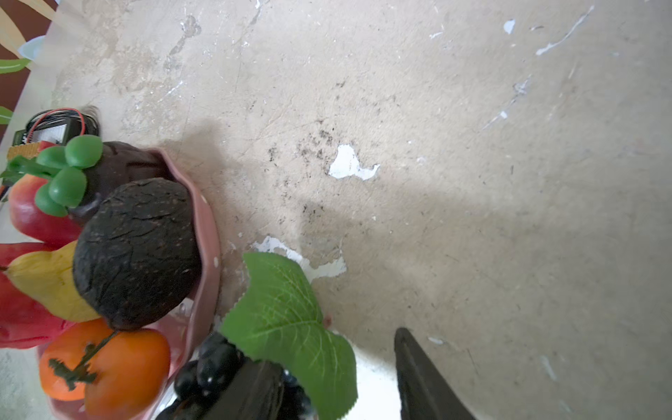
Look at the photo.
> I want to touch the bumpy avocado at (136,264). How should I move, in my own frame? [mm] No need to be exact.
left 102, then up 11, then forward 32
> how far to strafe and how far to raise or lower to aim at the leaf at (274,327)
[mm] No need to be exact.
left 23, then up 12
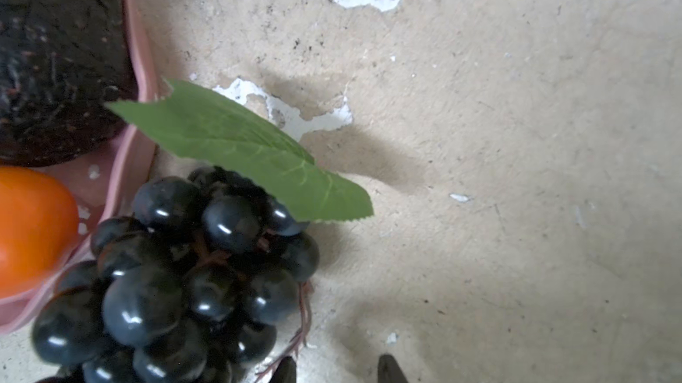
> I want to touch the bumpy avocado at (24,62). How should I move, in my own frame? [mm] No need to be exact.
left 96, then up 85, then forward 36
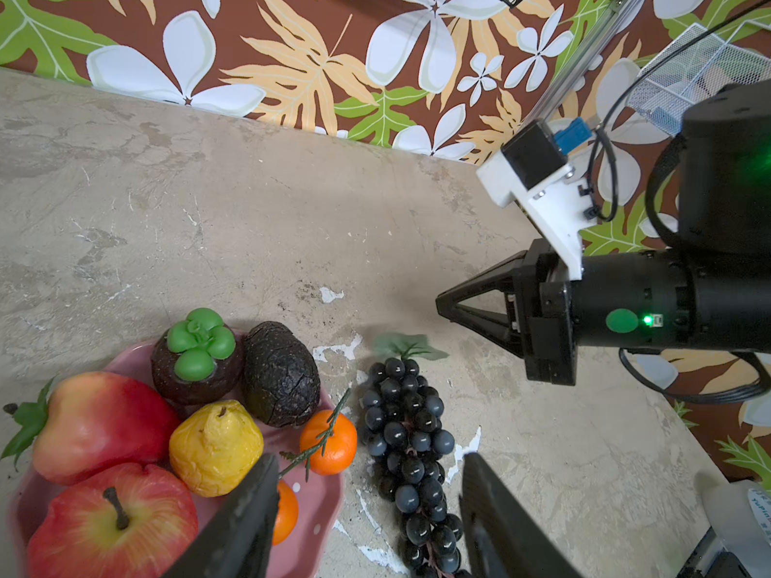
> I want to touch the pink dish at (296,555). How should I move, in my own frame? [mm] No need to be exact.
left 51, then down 168, then forward 61
